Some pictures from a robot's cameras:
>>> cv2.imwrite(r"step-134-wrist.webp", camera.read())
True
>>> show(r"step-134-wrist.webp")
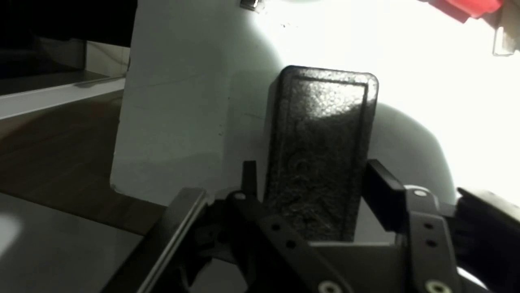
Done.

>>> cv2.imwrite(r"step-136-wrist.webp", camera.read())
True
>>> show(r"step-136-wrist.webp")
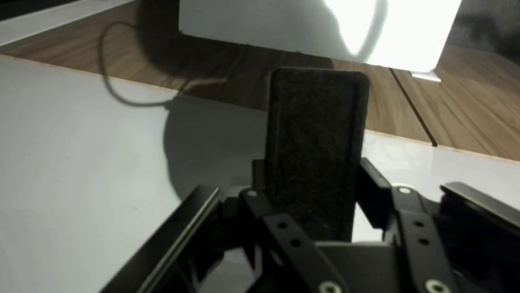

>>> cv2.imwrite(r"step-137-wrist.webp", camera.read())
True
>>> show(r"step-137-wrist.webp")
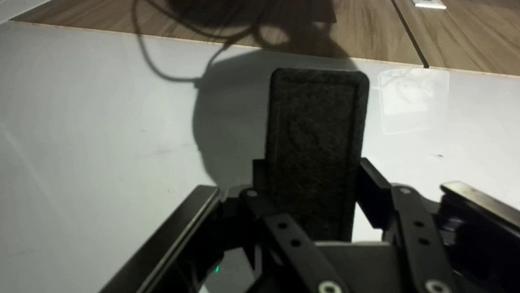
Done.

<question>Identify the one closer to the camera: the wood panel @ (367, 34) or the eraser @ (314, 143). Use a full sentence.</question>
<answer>Comparing the wood panel @ (367, 34) with the eraser @ (314, 143), the nearer to the camera is the eraser.</answer>
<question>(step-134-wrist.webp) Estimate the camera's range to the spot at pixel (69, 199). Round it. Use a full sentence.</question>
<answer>The distance between the lens and the spot at pixel (69, 199) is 0.44 meters.</answer>
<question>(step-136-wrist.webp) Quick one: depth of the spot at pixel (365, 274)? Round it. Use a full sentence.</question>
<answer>The range from the camera to the spot at pixel (365, 274) is 0.08 meters.</answer>
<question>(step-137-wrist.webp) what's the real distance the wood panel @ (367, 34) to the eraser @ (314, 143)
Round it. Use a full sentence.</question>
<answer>In the real scene, the wood panel @ (367, 34) and the eraser @ (314, 143) are separated by 0.62 meters, point to point.</answer>
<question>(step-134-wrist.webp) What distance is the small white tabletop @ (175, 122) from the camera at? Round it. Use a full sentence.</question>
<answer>The distance between the lens and the small white tabletop @ (175, 122) is 0.20 meters.</answer>
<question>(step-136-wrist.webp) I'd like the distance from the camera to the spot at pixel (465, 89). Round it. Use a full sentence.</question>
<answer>The spot at pixel (465, 89) has a depth from the camera of 0.83 meters.</answer>
